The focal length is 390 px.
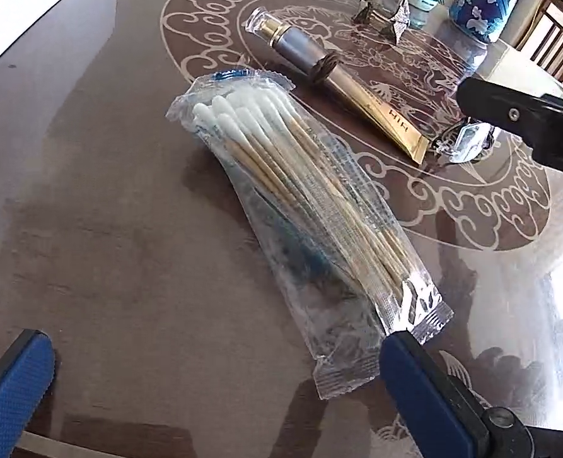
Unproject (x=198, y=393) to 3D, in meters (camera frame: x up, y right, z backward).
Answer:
(-0.053, -0.025, -0.115)

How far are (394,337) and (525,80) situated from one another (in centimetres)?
58.3

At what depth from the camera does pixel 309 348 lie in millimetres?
138

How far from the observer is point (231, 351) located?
12.7 centimetres

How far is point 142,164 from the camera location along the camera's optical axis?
0.156 metres

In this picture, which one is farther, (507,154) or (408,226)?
(507,154)

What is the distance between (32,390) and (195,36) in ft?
0.738

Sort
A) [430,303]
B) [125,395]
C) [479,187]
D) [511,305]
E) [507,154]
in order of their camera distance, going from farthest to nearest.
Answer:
1. [507,154]
2. [479,187]
3. [511,305]
4. [430,303]
5. [125,395]

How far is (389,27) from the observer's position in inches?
13.08

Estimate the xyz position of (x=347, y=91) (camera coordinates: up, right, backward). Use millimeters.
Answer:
(82, 42, -223)

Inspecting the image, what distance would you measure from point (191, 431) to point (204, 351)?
0.091ft

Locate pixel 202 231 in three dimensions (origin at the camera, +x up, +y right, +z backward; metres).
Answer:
(-0.001, -0.031, -0.149)

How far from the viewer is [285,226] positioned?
14.8 cm

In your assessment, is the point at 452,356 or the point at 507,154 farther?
the point at 507,154

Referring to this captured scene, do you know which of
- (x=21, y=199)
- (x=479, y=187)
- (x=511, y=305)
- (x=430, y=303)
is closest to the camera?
(x=21, y=199)

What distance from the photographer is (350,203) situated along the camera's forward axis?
0.502 ft

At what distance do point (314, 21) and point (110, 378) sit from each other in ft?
1.019

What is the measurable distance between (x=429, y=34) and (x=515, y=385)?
0.395 metres

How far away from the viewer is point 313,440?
0.119 meters

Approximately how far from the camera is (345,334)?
13.8 centimetres

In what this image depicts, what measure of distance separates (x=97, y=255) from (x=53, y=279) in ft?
0.062

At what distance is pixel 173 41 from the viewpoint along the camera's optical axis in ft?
0.710

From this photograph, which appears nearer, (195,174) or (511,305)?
(195,174)
